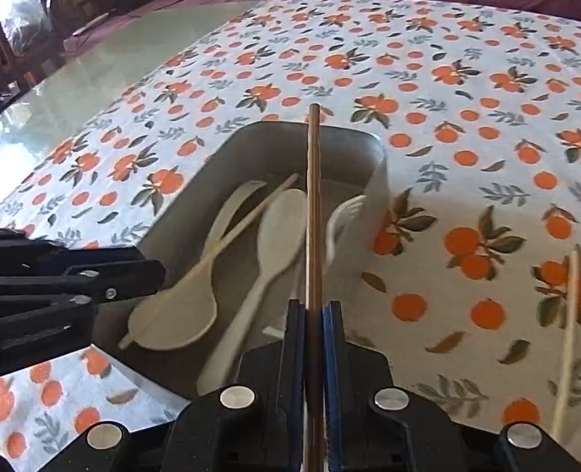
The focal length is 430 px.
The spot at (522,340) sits 21 cm from the camera.
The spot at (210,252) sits 28 cm from the camera.
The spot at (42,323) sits 12 cm from the camera.
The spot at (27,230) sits 39 cm from the camera.
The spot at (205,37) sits 66 cm from the camera.
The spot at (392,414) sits 7 cm from the camera.
